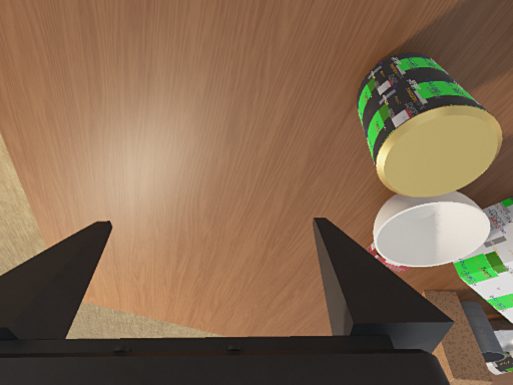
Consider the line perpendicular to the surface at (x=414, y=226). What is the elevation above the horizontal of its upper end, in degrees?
46 degrees
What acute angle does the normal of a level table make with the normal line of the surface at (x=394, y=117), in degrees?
90 degrees
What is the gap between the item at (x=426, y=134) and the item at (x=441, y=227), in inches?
2.5 inches
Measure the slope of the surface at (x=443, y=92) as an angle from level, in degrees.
90 degrees
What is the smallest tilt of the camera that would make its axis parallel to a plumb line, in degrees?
43 degrees
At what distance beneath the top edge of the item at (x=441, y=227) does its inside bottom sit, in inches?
2.1 inches
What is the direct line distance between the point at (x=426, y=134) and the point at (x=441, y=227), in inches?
9.3 inches
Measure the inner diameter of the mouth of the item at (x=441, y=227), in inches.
4.3 inches
